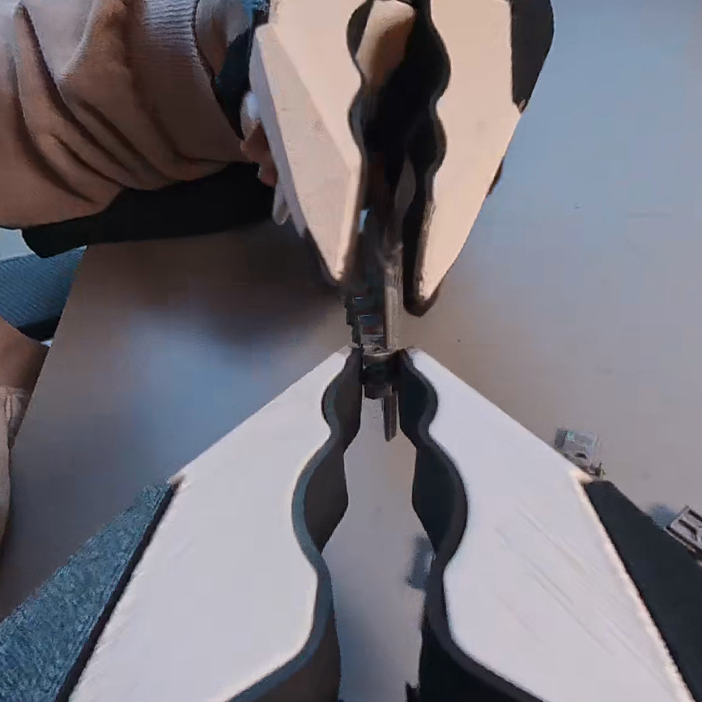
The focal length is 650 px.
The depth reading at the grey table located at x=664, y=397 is 0.208 m.
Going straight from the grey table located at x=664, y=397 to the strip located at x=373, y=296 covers 0.120 m.
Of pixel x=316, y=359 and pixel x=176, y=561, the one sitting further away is pixel x=316, y=359.
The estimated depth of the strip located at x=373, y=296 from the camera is 0.145 m.
